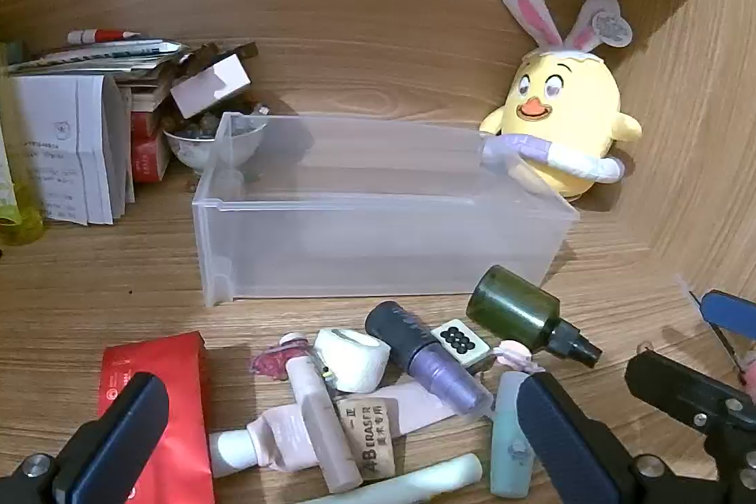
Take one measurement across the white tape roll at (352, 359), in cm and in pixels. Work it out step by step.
True size: about 3.5 cm
Opposite edges: (319, 359), (387, 362)
Size in pixels = sqrt((387 - 319)^2 + (362 - 359)^2) = 68 px
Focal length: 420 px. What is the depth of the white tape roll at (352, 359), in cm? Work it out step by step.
Depth = focal length * true size / size in pixels = 420 * 3.5 / 68 = 21.6 cm
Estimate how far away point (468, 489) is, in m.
0.179
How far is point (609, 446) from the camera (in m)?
0.067
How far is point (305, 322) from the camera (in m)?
0.266
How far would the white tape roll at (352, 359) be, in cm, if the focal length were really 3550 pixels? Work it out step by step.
Depth = focal length * true size / size in pixels = 3550 * 3.5 / 68 = 182.7 cm
